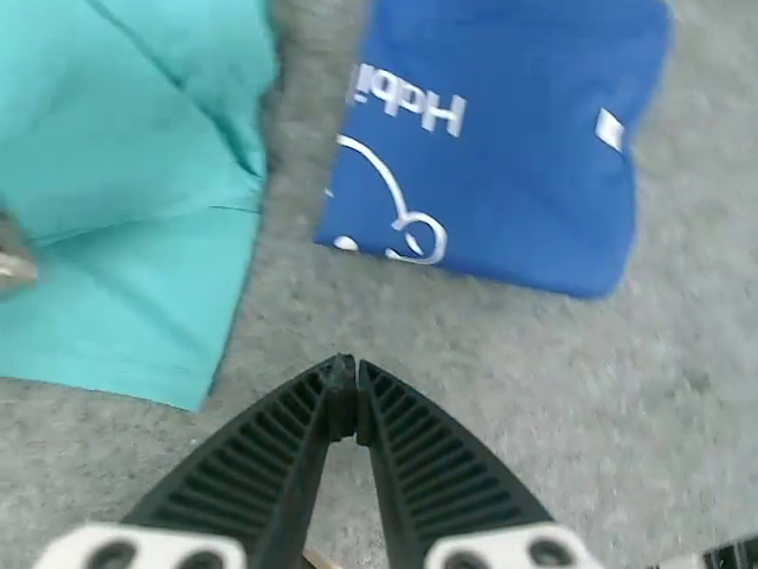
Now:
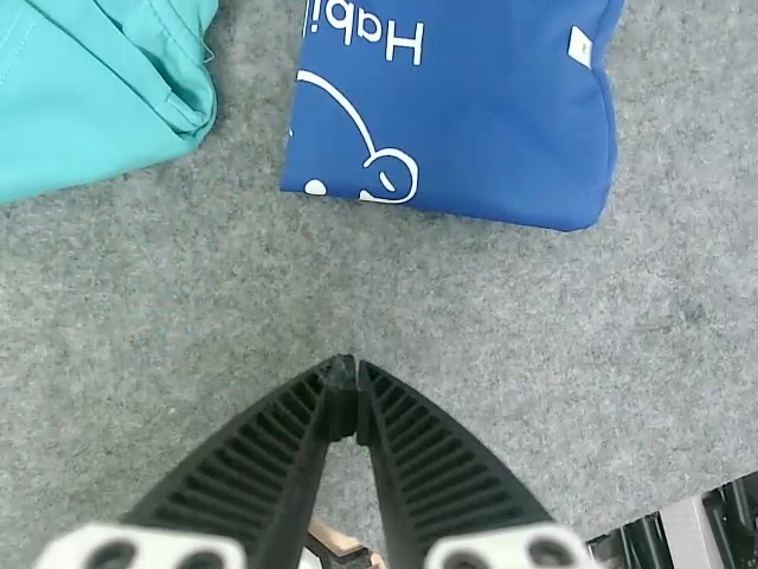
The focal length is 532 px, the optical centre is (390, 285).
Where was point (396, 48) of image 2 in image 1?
[437, 119]
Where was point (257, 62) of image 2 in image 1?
[304, 121]
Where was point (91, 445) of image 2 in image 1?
[116, 468]
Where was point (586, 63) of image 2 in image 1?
[614, 144]
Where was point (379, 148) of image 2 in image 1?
[409, 211]
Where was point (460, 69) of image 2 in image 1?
[492, 141]
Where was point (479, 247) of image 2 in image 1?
[497, 307]
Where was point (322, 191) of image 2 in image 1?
[352, 247]
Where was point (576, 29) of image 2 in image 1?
[604, 110]
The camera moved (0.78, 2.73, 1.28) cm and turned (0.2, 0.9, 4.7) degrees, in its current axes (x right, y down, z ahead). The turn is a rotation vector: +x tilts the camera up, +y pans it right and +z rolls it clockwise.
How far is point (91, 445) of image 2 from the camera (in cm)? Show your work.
Same point in image 1: (116, 468)
Lens distortion: small
Without the rotation = (116, 468) rotated by (-0.2, -0.9, -4.7) degrees = (121, 494)
Disparity in y = 494 - 445 = 49 px
Pixels from centre = 494 - 285 = 209 px
Depth = (focal length * move down - pixels from centre * move ahead) / disparity = (532 * 2.73 - 209 * 1.28) / 49 = (1452.36 - 267.52) / 49 = 1184.84 / 49 = 24.2 cm
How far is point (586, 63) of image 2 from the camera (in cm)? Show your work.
Same point in image 1: (614, 144)
Lens distortion: small
Without the rotation = (614, 144) rotated by (-0.2, -0.9, -4.7) degrees = (592, 129)
Disparity in y = 129 - 63 = 66 px
Pixels from centre = 129 - 285 = -156 px
Depth = (focal length * move down - pixels from centre * move ahead) / disparity = (532 * 2.73 - (-156) * 1.28) / 66 = (1452.36 - (-199.68)) / 66 = 1652.04 / 66 = 25.0 cm
